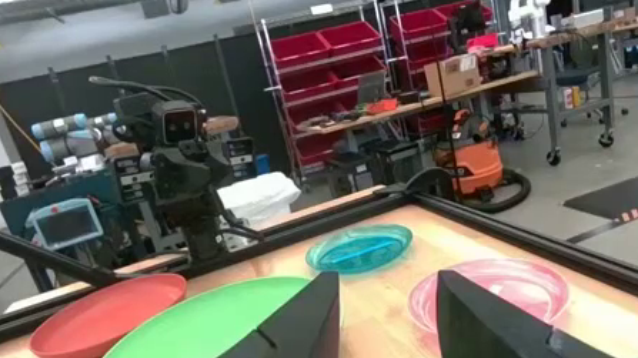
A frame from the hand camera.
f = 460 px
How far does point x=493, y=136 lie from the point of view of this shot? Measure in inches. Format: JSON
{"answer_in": 130.5}
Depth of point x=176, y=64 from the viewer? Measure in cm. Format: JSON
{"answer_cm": 445.1}
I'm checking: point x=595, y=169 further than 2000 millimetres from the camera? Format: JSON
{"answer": true}
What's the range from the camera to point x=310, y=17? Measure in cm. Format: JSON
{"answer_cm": 469.8}
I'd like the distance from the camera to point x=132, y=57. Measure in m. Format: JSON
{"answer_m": 4.469}
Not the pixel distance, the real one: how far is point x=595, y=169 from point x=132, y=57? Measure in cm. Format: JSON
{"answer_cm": 407.2}
